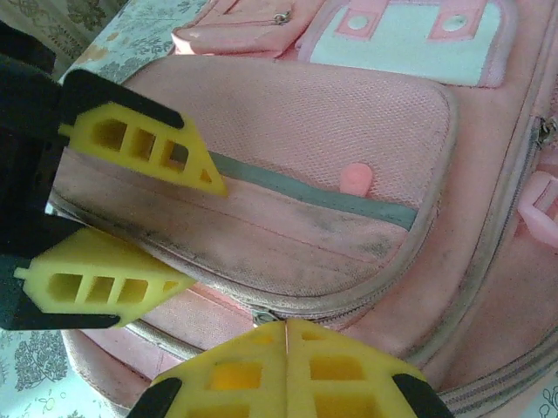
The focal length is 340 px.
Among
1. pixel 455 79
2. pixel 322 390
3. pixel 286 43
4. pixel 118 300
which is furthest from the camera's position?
pixel 286 43

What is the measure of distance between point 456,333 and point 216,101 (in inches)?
6.44

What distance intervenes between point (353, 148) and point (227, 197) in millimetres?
62

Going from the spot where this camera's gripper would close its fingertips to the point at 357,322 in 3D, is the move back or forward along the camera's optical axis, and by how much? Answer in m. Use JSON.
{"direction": "forward", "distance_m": 0.039}

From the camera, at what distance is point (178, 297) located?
0.16 m

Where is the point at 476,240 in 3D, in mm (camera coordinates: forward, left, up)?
(140, -81, -13)

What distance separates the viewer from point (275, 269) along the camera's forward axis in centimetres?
12.8

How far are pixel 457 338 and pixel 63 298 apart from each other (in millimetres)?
152

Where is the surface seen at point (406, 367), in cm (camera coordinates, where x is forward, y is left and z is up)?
(6.5, -2.4, -3.1)

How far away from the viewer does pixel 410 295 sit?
134 millimetres

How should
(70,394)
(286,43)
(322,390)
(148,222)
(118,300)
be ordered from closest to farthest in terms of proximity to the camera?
(322,390)
(118,300)
(148,222)
(286,43)
(70,394)

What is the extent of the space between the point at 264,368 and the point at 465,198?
0.12 meters

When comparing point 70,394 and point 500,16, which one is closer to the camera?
point 500,16

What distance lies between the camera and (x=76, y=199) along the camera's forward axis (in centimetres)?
16.7

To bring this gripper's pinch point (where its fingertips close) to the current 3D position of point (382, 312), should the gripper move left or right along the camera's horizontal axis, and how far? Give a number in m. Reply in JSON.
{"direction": "right", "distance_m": 0.038}

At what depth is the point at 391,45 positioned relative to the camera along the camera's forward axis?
0.21 meters

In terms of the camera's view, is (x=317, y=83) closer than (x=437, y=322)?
No

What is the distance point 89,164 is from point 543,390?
0.881ft

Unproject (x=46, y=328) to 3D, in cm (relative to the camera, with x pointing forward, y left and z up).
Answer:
(11.9, 8.3, -4.2)

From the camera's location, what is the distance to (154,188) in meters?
0.16

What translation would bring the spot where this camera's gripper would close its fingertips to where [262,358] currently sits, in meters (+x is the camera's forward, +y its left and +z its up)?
(-0.022, 0.005, 0.004)

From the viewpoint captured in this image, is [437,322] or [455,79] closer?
[437,322]

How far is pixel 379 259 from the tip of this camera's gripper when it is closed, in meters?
0.05

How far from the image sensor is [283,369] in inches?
2.57

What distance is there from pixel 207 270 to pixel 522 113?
6.51 inches

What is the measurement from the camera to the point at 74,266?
4.64 inches

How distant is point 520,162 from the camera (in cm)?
15.4
